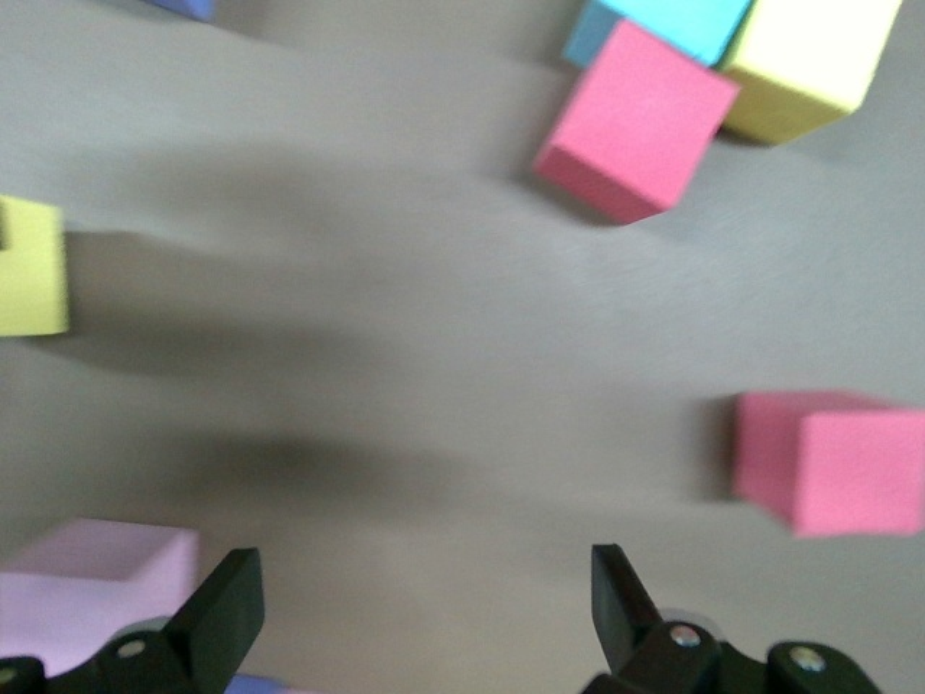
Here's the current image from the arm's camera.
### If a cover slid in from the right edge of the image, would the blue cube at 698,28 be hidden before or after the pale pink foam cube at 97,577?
before

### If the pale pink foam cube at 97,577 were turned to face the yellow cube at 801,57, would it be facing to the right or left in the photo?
right

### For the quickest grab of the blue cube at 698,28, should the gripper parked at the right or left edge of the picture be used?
right

